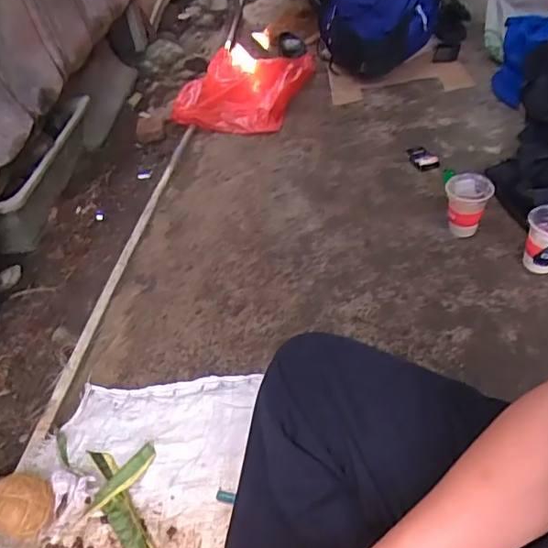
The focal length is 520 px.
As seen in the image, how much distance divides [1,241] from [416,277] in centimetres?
89.1

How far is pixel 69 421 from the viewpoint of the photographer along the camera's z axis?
34.68 inches

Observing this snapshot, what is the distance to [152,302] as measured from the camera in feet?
3.59

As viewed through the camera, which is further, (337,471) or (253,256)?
(253,256)

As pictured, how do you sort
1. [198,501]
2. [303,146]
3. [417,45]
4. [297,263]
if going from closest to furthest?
[198,501] < [297,263] < [303,146] < [417,45]

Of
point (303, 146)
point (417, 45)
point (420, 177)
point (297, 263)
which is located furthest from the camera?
point (417, 45)

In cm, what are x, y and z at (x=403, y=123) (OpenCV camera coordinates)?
(42.4, -49.4, 172.5)

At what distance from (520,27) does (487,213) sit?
100.7cm

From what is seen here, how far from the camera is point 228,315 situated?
41.04 inches

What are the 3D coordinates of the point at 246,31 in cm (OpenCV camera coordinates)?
(-10.1, -90.4, 196.5)

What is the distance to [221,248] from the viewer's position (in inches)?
46.37

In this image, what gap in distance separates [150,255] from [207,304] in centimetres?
23.1

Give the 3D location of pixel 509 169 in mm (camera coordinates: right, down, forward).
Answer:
(609, -271, 1361)

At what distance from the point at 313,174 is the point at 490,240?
1.652 feet

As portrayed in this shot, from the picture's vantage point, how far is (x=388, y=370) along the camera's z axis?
53.8 cm

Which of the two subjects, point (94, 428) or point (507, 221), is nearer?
point (94, 428)

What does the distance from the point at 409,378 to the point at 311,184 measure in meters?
0.94

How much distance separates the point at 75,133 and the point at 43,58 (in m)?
0.29

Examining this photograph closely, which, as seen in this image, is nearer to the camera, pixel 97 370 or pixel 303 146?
pixel 97 370

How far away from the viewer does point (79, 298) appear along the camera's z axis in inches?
42.36

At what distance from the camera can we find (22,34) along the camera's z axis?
0.99 meters

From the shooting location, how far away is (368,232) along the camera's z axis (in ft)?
3.98

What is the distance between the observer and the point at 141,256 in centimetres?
120.2
